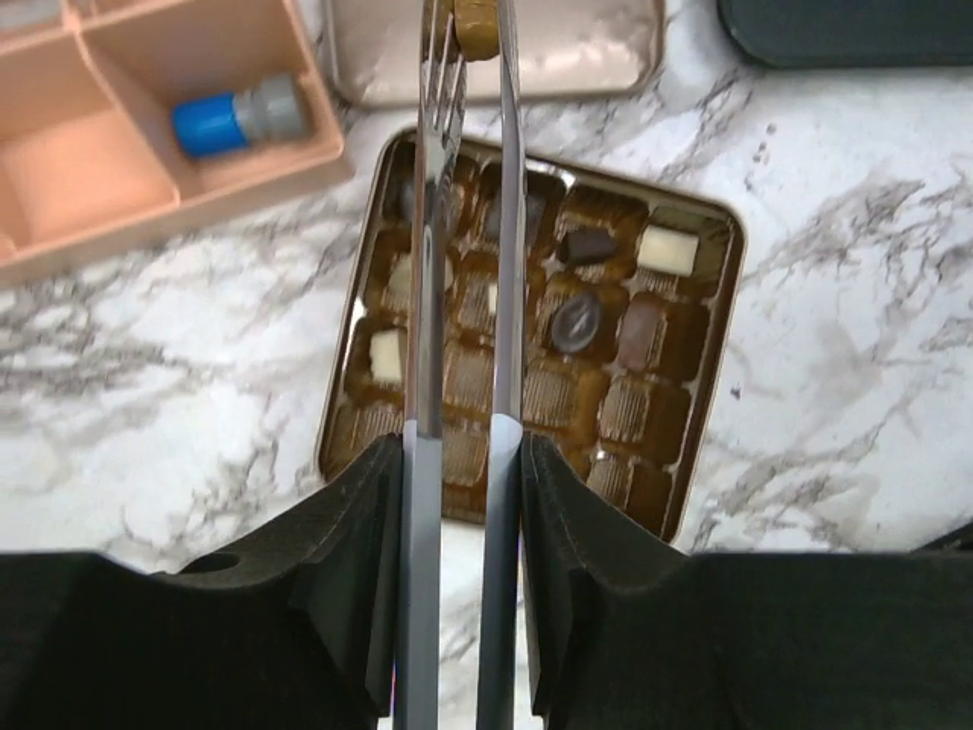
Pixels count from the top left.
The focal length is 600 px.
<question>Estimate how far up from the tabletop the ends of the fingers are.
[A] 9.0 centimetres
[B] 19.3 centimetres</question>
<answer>B</answer>
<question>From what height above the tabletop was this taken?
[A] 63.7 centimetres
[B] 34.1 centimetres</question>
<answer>B</answer>
